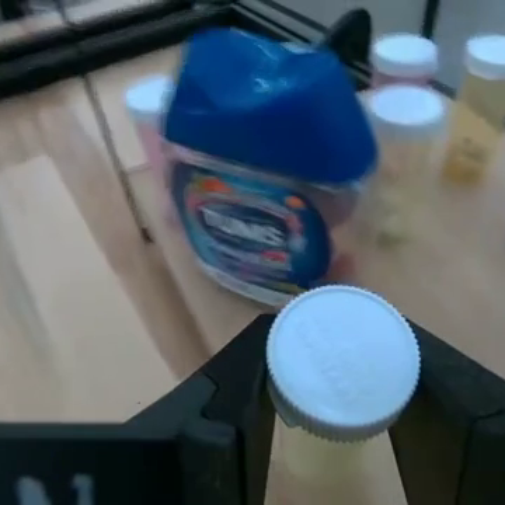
Operator: To keep a tool well away from the yellowish white-capped bottle located at column 501, row 58, on which side of the white cap located at column 341, row 348 should it wait, right or left in the image?
Robot: left
Operator: Suppose the yellowish white-capped bottle located at column 501, row 58 stays put and the white cap located at column 341, row 348 is blown away from it. Would the white cap located at column 341, row 348 drift to the right in the photo?
Robot: no
Operator: In a NumPy image array indexed as img[row, col] with row 0 at the top, is the row index of the white cap located at column 341, row 348 larger than that of the yellowish white-capped bottle located at column 501, row 58?
Robot: yes
